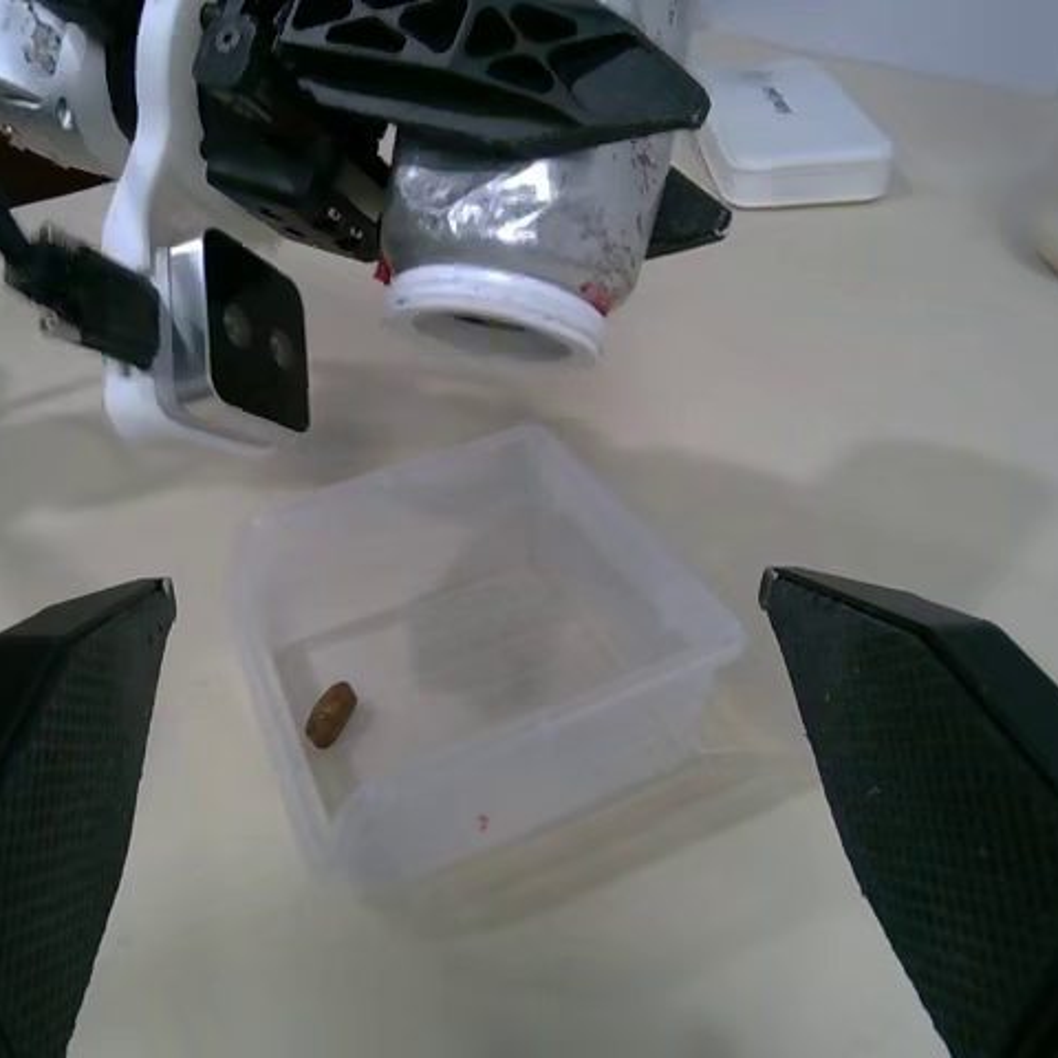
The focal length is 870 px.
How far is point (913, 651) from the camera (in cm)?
7.5
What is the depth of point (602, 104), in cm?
13.1
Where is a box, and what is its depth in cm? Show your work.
Position in the image: (640, 578)
Opposite edges: (262, 723), (691, 575)
Size in the image = sqrt((691 - 262)**2 + (723 - 575)**2) = 454 px
True size ~ 12.1 cm
Distance from the camera = focal length * true size / size in the image = 870 * 12.1 / 454 = 23.2 cm
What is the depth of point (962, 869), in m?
0.067
